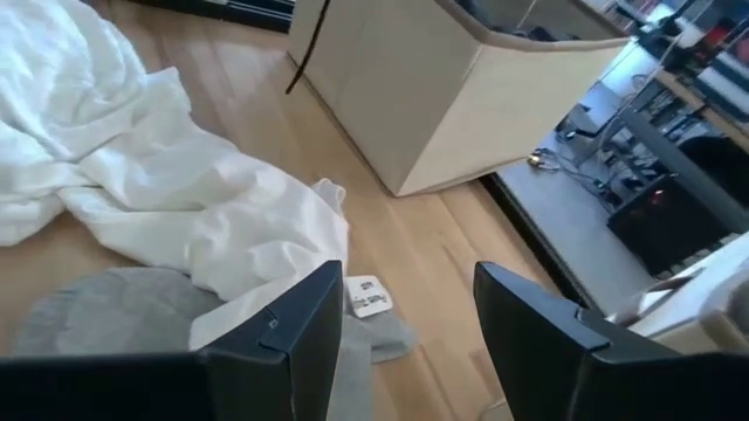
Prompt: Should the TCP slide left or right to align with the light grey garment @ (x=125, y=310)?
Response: The light grey garment @ (x=125, y=310)? left.

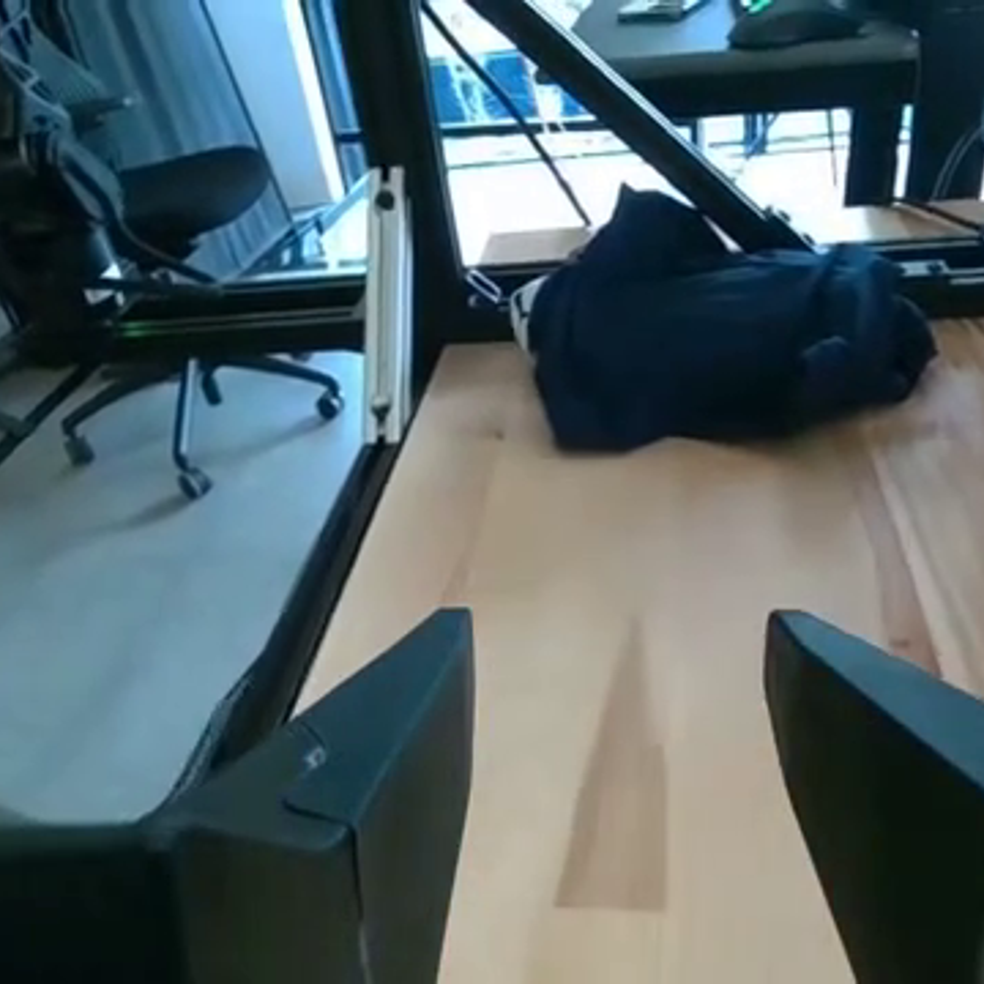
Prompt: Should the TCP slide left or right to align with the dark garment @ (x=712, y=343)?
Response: The dark garment @ (x=712, y=343)? right.

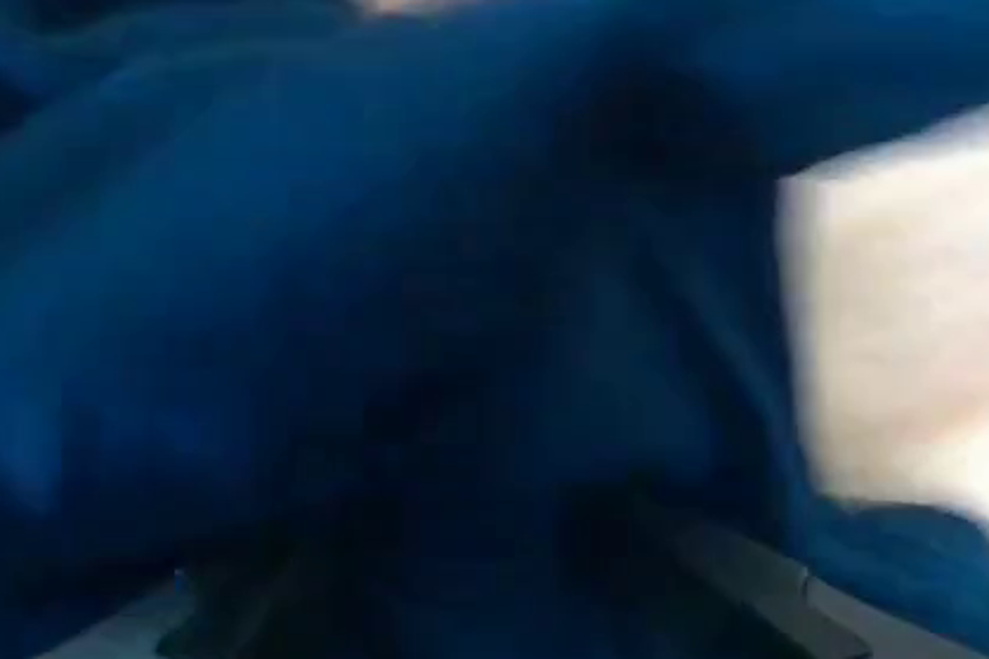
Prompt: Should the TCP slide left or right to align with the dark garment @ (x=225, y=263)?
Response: The dark garment @ (x=225, y=263)? left.

